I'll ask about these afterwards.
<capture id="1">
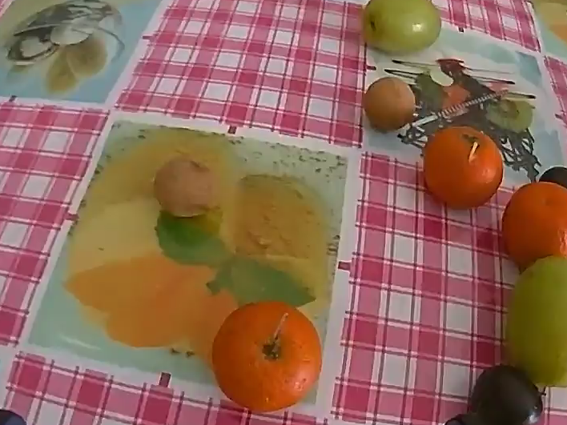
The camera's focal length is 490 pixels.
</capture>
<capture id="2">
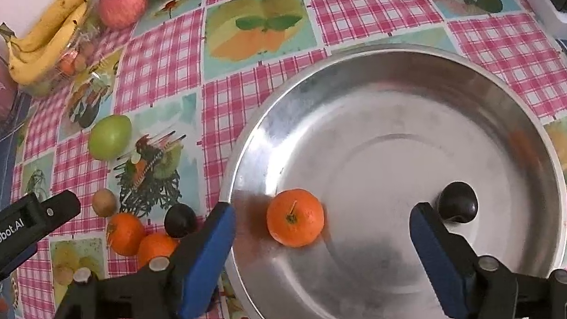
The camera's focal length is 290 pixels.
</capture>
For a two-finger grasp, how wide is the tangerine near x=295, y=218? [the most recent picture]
1.5 inches

